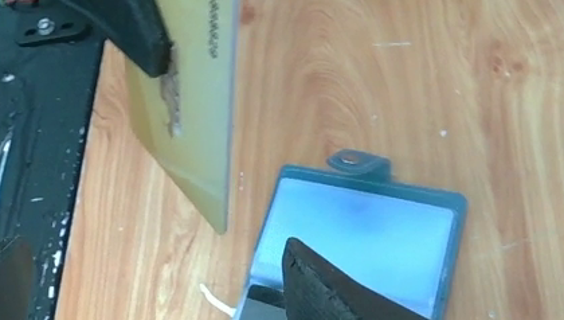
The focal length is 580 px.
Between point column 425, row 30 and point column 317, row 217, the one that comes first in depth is point column 317, row 217.
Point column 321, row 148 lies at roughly fourteen inches from the camera.
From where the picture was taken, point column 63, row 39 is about eighteen inches away.
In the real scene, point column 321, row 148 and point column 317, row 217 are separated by two inches, point to point.
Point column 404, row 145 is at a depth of fourteen inches.
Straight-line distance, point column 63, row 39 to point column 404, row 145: eleven inches.
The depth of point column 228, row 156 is six inches.
